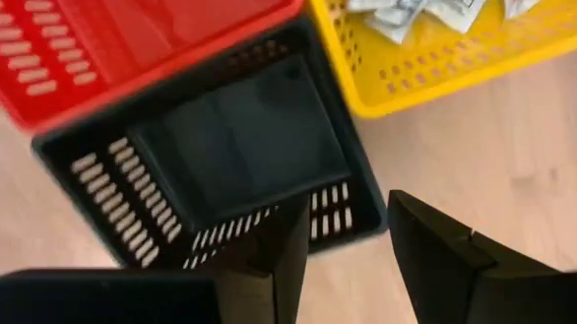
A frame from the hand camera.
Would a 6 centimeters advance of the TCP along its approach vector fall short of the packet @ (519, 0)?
yes
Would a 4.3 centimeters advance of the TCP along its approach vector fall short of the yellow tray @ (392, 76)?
yes
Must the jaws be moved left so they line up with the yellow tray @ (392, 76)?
no
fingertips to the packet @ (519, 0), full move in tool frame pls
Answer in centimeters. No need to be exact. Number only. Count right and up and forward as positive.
+9, +7, +8
